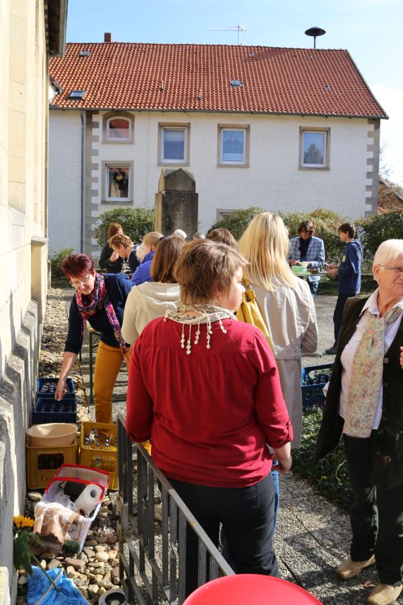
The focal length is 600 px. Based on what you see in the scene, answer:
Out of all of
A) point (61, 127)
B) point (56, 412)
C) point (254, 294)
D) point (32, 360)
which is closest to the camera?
point (254, 294)

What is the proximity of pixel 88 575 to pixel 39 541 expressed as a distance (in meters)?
0.35

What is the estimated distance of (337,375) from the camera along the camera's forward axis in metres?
3.41

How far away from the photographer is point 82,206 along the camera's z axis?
25684 mm

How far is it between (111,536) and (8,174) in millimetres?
3473

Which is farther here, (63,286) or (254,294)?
(63,286)

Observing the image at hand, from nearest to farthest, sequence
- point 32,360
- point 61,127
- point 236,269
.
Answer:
point 236,269 → point 32,360 → point 61,127

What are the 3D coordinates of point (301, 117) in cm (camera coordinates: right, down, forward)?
(441, -820, 2617)

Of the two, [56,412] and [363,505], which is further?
[56,412]

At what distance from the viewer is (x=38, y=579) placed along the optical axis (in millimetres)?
3254

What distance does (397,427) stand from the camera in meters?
3.06

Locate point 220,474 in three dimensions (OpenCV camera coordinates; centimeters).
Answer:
(8, 68, 237)

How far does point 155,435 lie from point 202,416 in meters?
0.32

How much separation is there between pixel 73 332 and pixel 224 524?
2.66 meters

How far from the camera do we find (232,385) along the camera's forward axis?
2298 millimetres

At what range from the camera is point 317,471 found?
4.86 meters

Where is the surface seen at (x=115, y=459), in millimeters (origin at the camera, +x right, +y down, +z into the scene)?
(-647, 1178, 4530)

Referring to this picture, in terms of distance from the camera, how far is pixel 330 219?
21.9m

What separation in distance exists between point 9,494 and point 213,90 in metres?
26.2

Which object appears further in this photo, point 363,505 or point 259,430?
point 363,505

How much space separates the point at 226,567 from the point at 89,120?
2590 cm

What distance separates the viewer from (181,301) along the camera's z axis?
2399 mm

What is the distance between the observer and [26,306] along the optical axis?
6.99m
